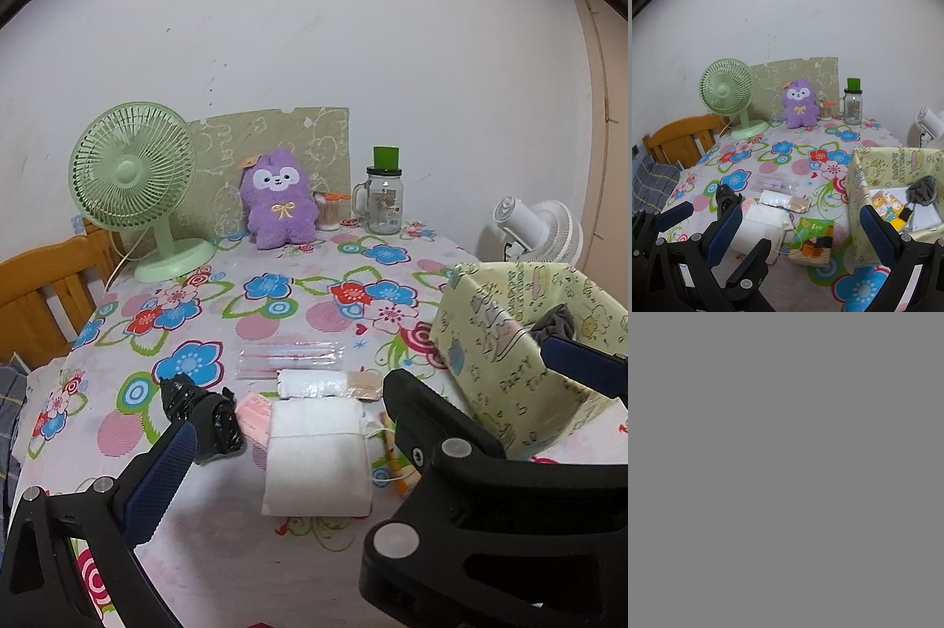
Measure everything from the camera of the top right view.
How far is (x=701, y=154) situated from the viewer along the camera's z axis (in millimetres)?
865

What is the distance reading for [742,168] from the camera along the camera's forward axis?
0.393 metres

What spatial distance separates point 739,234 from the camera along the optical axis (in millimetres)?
197

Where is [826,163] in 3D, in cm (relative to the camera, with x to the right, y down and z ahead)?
(9.2, 1.9, 34.9)

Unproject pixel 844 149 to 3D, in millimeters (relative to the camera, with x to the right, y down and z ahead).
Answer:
(157, -20, 393)

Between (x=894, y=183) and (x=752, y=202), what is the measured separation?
27.2 cm

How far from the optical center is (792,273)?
6.03 inches

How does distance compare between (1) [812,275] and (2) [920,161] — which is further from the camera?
(2) [920,161]

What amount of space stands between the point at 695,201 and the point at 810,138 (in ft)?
1.274

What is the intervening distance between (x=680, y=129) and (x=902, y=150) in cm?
104.1

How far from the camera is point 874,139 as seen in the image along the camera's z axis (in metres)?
0.421

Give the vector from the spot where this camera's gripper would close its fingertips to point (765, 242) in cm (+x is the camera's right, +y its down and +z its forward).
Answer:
(-2.9, 1.6, -3.7)

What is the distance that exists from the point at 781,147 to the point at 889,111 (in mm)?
590

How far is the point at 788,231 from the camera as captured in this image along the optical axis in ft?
0.705

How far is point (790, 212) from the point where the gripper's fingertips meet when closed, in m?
0.134

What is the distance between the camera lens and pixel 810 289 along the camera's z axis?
0.130 meters

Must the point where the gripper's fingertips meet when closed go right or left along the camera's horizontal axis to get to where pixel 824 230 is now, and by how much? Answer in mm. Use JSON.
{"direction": "right", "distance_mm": 36}

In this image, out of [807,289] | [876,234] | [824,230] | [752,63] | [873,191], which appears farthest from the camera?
[752,63]

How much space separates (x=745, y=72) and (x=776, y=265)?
1.673ft

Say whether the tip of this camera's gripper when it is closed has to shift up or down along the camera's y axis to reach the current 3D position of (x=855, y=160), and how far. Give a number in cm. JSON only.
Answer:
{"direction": "up", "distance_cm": 3.9}

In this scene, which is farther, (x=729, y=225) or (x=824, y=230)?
(x=824, y=230)

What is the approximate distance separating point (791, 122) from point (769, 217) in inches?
16.47

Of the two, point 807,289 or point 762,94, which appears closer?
point 807,289

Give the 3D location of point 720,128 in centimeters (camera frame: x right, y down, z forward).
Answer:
(-35.9, -15.0, 71.4)

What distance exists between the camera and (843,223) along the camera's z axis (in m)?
0.208

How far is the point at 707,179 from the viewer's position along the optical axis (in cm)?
37.3

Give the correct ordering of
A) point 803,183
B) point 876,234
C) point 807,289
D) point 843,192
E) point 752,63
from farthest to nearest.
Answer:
1. point 752,63
2. point 803,183
3. point 843,192
4. point 807,289
5. point 876,234
